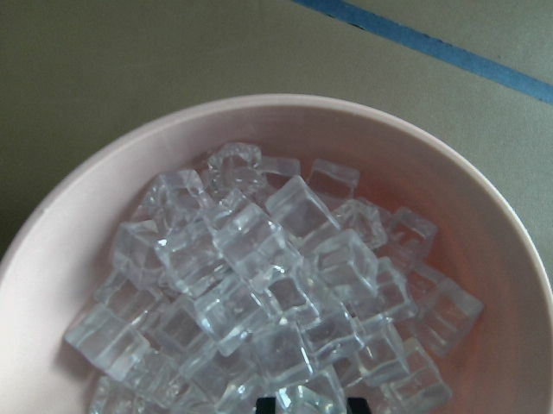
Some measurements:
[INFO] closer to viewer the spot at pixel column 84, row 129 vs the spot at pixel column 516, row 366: the spot at pixel column 516, row 366
